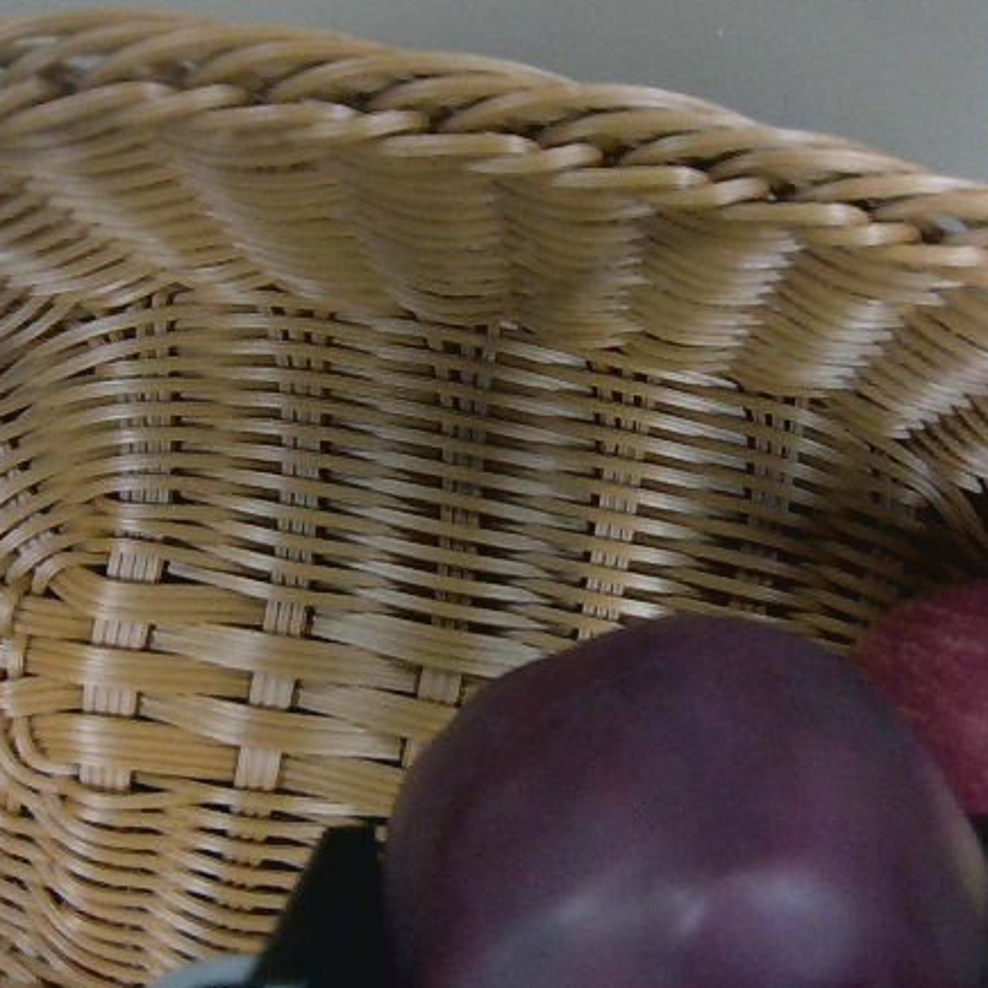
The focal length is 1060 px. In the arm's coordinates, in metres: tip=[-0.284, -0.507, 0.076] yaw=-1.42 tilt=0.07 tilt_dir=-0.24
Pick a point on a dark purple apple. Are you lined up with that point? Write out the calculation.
Dark purple apple: pixel (689, 827)
Spot straight below the gripper: (630, 729)
Gap right in the picture ≈ -0.001 m
Gap up in the picture ≈ 0.022 m (as if seen from straight overhead; perspective puts the point's pixel below the landing spot)
Picture right, in the arm's axes = (cos(yaw), sin(yaw)) = (cos(-1.42), sin(-1.42)) = (0.150, -0.989)
Picture up, in the arm's axes = (-sin(yaw), cos(yaw)) = (0.989, 0.150)
Move = gap right × picture right + gap up × picture up = -0.001 × (0.150, -0.989) + 0.022 × (0.989, 0.150) = (0.022, 0.004) m
Target = tip + move = (-0.284, -0.507) + (0.022, 0.004) = (-0.262, -0.503) m
Length of the move = √(0.022² + 0.004²) = 0.022 m
Lined up (within 0.02 m)? 0.022 ≥ 0.02, so no
